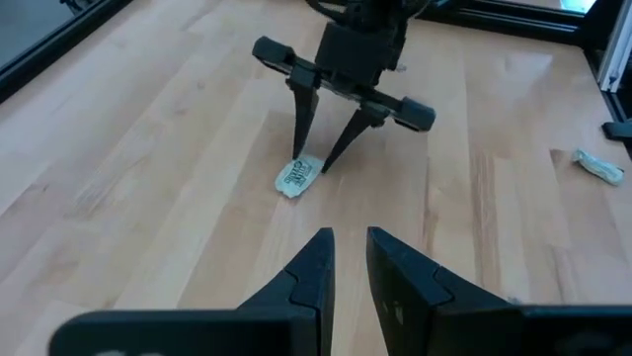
measured depth of the surface at (199, 174) - 32.0 cm
measured depth of the surface at (62, 85) - 38.7 cm
measured depth of the surface at (354, 306) - 25.3 cm
